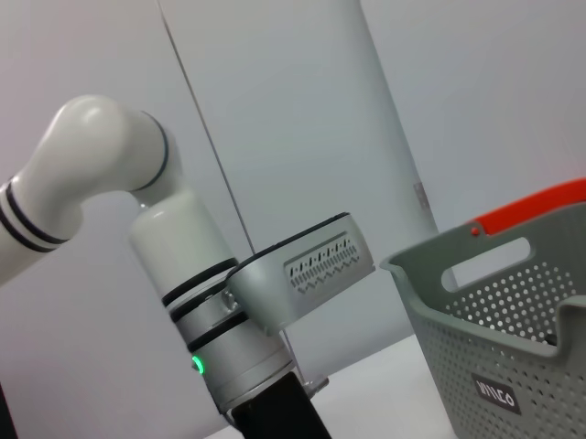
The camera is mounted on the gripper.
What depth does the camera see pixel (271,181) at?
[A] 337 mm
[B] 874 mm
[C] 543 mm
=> B
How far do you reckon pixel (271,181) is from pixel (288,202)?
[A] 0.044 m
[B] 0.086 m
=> A
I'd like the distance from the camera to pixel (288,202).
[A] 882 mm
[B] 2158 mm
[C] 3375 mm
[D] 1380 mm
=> A
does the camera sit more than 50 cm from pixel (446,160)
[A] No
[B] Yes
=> B
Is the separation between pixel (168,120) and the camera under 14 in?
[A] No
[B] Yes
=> A
